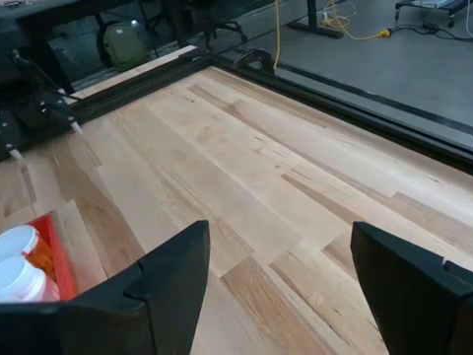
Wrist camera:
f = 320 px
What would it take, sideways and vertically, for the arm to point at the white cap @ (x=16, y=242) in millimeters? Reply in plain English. Aiming the tool tip at the white cap @ (x=16, y=242) without moving forward requires 230 mm to the left and 101 mm down.
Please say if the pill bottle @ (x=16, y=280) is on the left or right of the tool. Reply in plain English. With respect to the fingers, the pill bottle @ (x=16, y=280) is located on the left.
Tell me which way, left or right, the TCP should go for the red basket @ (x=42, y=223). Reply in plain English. To reach the red basket, the hand has to go left.
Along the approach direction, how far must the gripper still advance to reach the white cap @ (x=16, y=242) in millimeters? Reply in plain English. The white cap @ (x=16, y=242) lies ahead of the gripper tips, along the gripper axis, by 153 mm.
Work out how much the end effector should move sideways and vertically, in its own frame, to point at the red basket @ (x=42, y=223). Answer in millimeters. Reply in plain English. The alignment correction needed for the red basket @ (x=42, y=223) in the gripper frame is 227 mm to the left and 100 mm down.
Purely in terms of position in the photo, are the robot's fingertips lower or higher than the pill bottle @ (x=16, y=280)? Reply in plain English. The robot's fingertips are higher in the photo.
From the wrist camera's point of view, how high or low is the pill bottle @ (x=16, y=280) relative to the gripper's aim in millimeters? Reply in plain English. To line the gripper up with the pill bottle @ (x=16, y=280) in its own frame, it must move 109 mm down.
